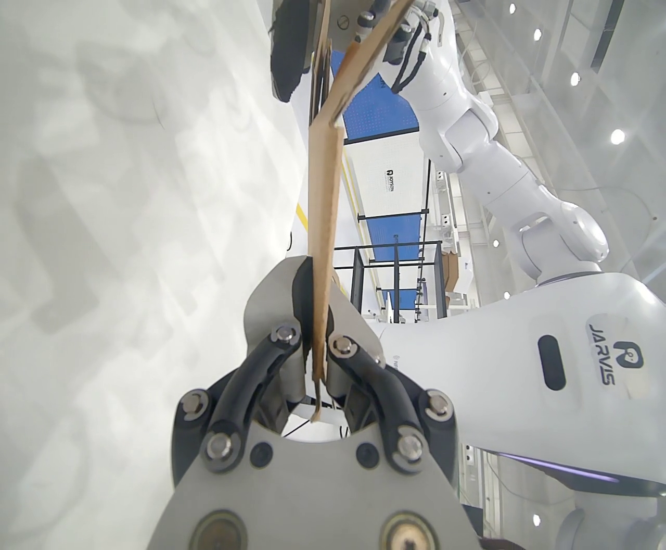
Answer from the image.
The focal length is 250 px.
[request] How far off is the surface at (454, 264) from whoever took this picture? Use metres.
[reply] 1.822 metres.
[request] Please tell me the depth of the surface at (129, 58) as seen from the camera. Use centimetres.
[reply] It's about 18.8 centimetres away.
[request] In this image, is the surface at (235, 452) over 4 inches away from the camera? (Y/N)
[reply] N
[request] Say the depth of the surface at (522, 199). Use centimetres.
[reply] Roughly 42.7 centimetres.
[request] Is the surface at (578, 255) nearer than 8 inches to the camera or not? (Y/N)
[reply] N
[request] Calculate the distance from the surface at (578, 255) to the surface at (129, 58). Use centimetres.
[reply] Somewhere around 64.6 centimetres.
